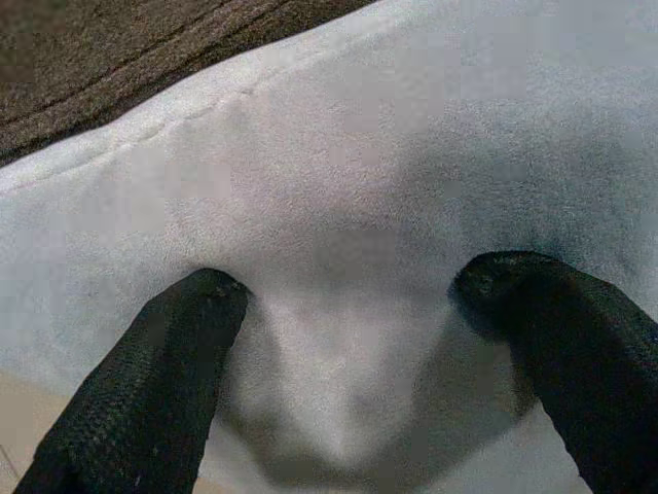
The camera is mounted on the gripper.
Looking at this photo, what's the depth of the surface at column 416, row 122? Answer: 3.3 inches
Looking at this photo, what's the depth of the surface at column 618, row 427? Answer: 2.6 inches
Looking at this photo, what's the depth of the surface at column 614, row 348? Answer: 2.6 inches
Looking at this photo, what's the depth of the surface at column 338, row 386? Answer: 4.3 inches
Looking at this photo, what's the depth of the surface at column 400, row 75? Answer: 3.2 inches
